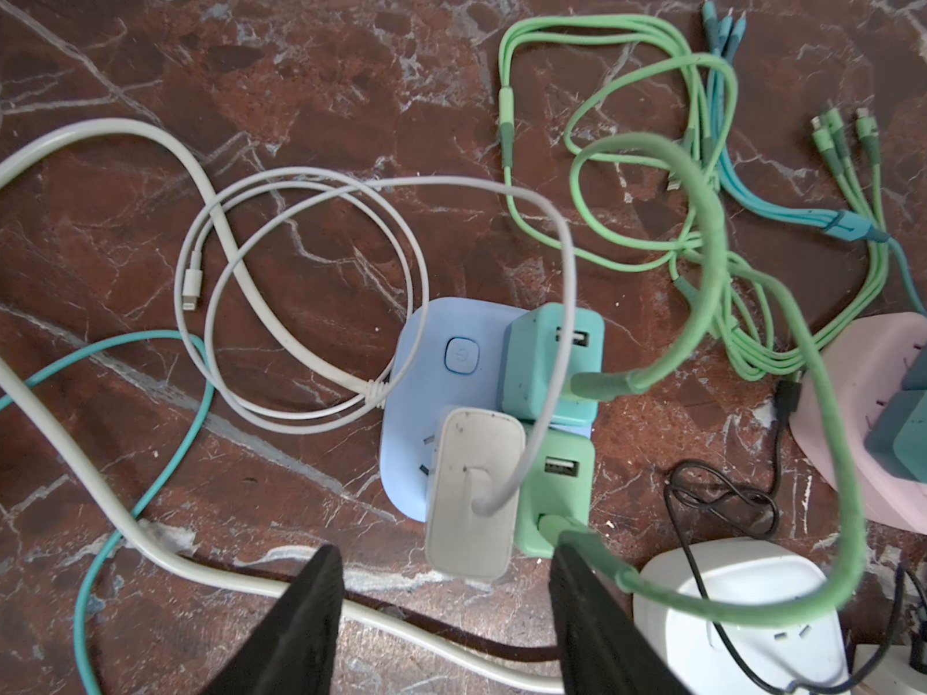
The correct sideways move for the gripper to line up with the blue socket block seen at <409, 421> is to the left.
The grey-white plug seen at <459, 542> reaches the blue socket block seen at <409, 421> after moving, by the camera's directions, 2.0 centimetres to the left, 2.3 centimetres up and 6.0 centimetres forward.
